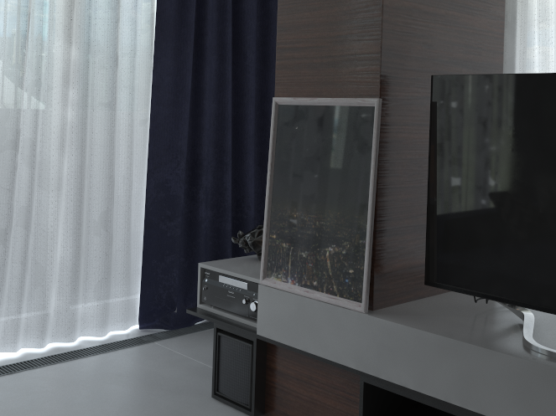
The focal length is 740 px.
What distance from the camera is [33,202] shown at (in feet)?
11.2

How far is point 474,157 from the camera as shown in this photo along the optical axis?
2.37 metres

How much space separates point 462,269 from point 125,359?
1723mm

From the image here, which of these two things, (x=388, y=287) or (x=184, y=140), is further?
(x=184, y=140)

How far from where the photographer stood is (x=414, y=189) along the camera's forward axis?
2.62m

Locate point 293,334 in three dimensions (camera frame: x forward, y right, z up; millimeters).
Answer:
(2713, 52, -444)

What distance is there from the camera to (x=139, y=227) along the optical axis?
389cm

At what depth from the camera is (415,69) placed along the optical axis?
8.37 ft

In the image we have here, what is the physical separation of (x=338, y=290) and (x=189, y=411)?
819 mm

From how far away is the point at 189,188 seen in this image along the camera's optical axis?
4.08m

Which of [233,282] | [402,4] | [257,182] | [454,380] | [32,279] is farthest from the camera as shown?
[257,182]

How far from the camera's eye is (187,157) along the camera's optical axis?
4054 millimetres

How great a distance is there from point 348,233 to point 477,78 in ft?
2.17

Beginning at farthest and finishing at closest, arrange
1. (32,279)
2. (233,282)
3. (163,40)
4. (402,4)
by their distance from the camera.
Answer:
1. (163,40)
2. (32,279)
3. (233,282)
4. (402,4)

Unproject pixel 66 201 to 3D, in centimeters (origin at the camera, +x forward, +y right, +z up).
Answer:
(356, -102, 3)

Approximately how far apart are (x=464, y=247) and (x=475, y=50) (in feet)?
2.74

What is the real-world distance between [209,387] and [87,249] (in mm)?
989

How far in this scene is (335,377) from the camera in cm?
266

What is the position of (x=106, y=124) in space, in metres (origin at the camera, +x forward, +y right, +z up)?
(3.61, -0.85, 0.41)

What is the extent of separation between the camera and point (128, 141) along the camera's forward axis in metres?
3.73

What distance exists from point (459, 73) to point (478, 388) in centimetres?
115

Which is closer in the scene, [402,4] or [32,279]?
[402,4]

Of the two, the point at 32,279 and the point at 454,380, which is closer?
the point at 454,380
